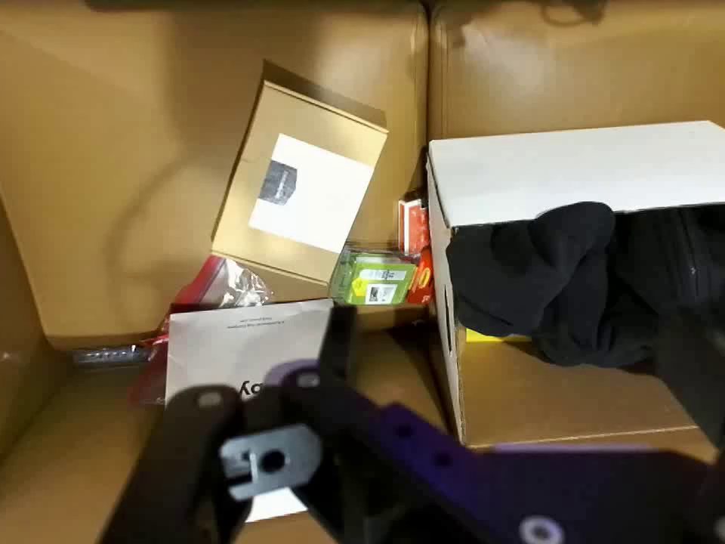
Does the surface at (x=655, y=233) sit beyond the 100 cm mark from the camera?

No.

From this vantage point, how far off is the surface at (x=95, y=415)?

About 78.1 cm.

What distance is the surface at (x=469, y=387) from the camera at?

About 78.7 cm.

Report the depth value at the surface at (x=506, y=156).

About 69.6 cm.

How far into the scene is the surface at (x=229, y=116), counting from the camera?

About 73.5 cm.

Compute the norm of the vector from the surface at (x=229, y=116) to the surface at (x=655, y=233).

About 53.3 cm.

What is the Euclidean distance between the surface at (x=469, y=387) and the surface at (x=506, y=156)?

About 32.9 cm.

